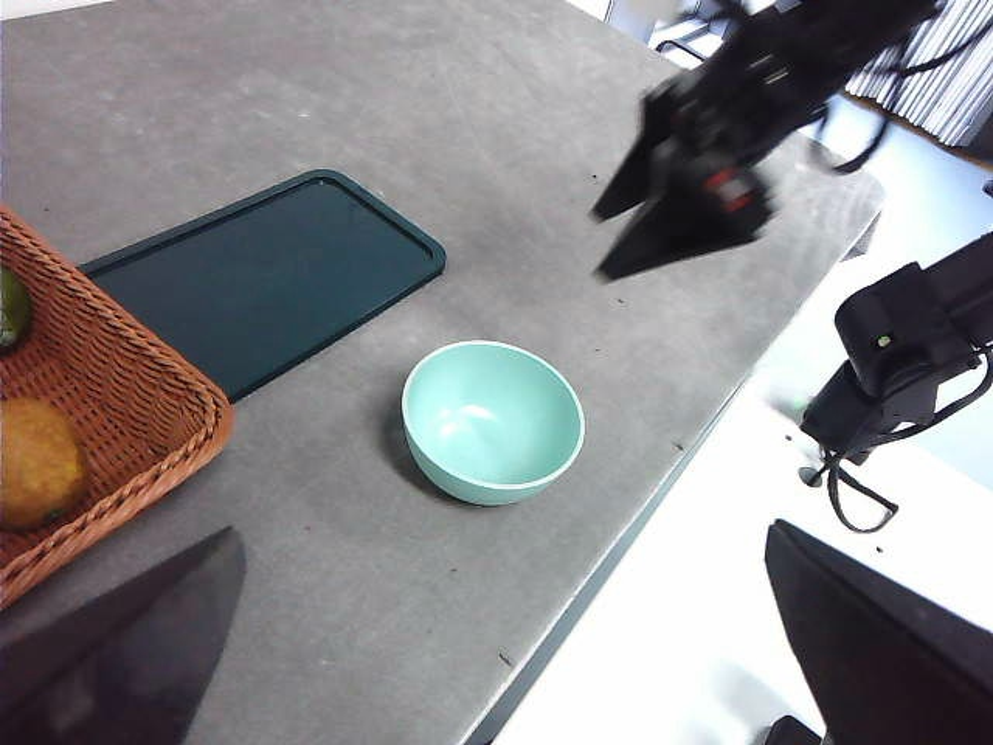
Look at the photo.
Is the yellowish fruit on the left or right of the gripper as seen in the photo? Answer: left
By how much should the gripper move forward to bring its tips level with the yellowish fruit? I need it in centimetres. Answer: 30.6
